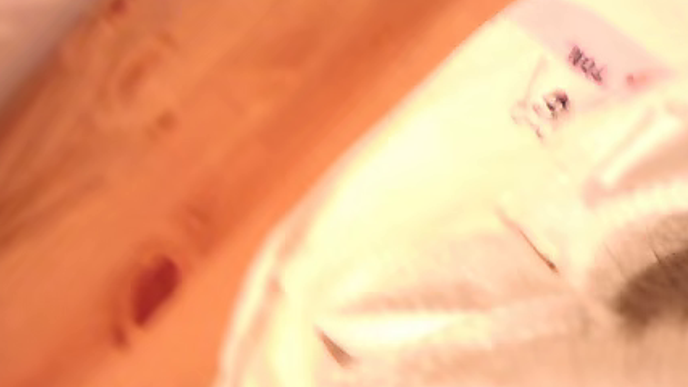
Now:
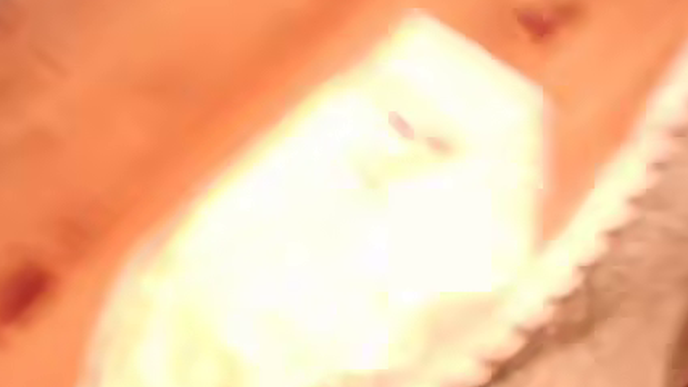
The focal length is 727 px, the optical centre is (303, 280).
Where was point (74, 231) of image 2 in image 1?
[205, 220]
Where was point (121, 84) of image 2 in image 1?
[249, 57]
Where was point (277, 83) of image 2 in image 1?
[425, 32]
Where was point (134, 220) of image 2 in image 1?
[268, 203]
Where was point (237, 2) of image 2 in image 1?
out of view
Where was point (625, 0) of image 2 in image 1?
out of view
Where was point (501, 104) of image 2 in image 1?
out of view
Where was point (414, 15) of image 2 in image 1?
out of view
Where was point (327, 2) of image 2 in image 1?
out of view
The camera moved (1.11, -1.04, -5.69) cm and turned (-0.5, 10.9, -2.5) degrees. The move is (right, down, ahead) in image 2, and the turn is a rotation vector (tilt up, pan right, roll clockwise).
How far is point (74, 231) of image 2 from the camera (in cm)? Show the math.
In image 1: (205, 220)
Lens distortion: small
Without the rotation = (205, 220) rotated by (0.5, -10.9, 2.5) degrees = (62, 203)
Shift in y = 203 - 231 = -28 px
Pixels from centre = 203 - 280 = -77 px
Depth = (focal length * move down - pixels from centre * move ahead) / shift = (727 * (-1.04) - (-77) * (-5.69)) / (-28) = (-756.08 - 438.13) / (-28) = -1194.21 / (-28) = 42.7 cm
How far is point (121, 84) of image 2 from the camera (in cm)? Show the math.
In image 1: (249, 57)
Lens distortion: small
Without the rotation = (249, 57) rotated by (0.5, -10.9, 2.5) degrees = (116, 37)
Shift in y = 37 - 84 = -47 px
Pixels from centre = 37 - 280 = -243 px
Depth = (focal length * move down - pixels from centre * move ahead) / shift = (727 * (-1.04) - (-243) * (-5.69)) / (-47) = (-756.08 - 1382.67) / (-47) = -2138.75 / (-47) = 45.5 cm
